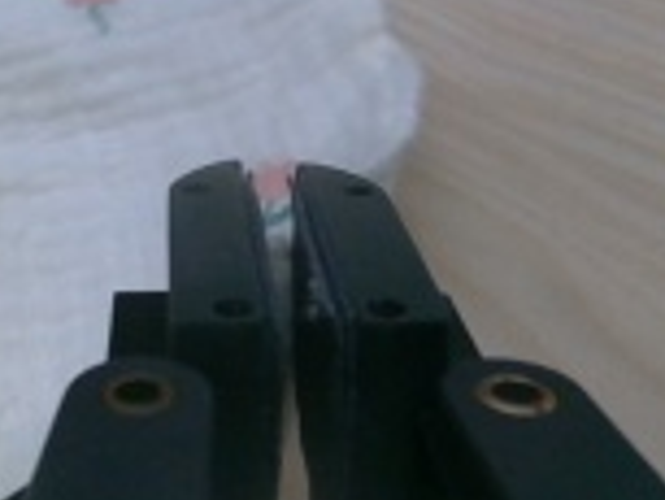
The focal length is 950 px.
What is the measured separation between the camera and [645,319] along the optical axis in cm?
19.1

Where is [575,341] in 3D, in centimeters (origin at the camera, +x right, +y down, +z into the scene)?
(4.4, 1.7, 18.7)

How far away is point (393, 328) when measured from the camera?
0.079 metres

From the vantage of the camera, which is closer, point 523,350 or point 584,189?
point 523,350

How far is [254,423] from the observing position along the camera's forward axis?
0.260ft

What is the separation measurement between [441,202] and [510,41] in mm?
52

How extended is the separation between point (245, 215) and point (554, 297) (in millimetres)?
110

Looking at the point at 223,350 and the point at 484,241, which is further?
the point at 484,241

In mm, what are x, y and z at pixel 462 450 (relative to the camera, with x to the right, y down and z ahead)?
(9, 14, 69)

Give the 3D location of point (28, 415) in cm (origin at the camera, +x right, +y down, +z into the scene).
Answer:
(-5.4, 2.9, 16.4)

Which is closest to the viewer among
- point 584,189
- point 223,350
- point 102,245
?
point 223,350

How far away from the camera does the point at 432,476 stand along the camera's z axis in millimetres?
80

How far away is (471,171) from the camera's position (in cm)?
20.9

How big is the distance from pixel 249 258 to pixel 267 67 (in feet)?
0.445

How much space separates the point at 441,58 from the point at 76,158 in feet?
0.294

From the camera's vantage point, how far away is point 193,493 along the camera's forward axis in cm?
6.1

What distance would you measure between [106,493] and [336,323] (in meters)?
0.028

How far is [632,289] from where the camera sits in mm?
194

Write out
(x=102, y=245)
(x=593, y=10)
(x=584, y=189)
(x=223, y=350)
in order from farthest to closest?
(x=593, y=10)
(x=584, y=189)
(x=102, y=245)
(x=223, y=350)

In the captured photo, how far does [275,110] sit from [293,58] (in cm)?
1.7

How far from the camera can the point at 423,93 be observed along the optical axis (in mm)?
221

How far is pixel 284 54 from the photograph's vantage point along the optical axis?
0.219m
